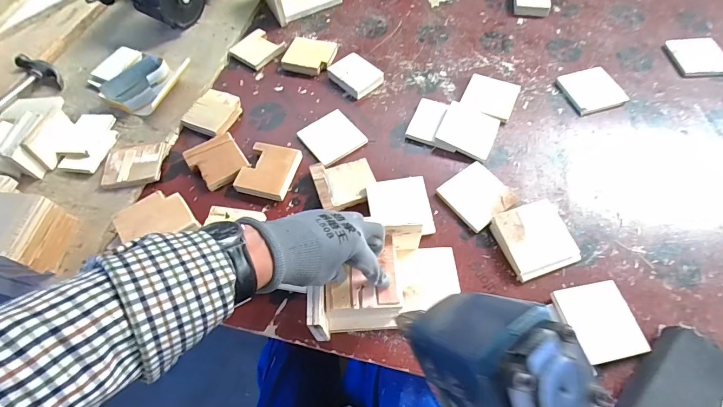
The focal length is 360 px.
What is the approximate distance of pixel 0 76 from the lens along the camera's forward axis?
723mm

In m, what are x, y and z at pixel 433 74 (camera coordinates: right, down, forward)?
(0.140, -0.251, 0.692)

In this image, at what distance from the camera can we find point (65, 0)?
82.4cm

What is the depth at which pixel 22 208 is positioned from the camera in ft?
1.562

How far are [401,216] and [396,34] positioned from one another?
44.0cm

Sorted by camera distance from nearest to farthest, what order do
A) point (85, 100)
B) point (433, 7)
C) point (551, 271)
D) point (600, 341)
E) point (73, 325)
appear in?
point (73, 325) → point (600, 341) → point (551, 271) → point (85, 100) → point (433, 7)

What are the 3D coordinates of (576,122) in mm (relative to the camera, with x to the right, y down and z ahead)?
(373, -141, 619)

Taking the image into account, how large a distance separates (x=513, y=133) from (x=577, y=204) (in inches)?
6.12

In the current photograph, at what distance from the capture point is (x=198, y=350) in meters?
1.005

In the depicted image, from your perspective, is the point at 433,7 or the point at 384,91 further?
the point at 433,7

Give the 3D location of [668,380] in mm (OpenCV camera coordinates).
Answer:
(345, 199, 401)

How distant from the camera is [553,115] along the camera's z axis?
630mm

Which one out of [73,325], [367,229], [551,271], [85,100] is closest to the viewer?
[73,325]

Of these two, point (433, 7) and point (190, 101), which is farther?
point (433, 7)

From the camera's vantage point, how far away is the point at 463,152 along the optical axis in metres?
0.594

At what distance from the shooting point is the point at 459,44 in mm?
727

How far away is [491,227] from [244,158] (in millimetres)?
408

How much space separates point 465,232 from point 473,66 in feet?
1.175

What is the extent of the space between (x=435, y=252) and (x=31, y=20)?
3.247ft

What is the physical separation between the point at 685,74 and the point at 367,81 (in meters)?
0.585

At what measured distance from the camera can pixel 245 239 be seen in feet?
0.952

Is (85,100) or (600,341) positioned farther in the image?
(85,100)

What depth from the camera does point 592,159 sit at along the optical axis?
58.4cm
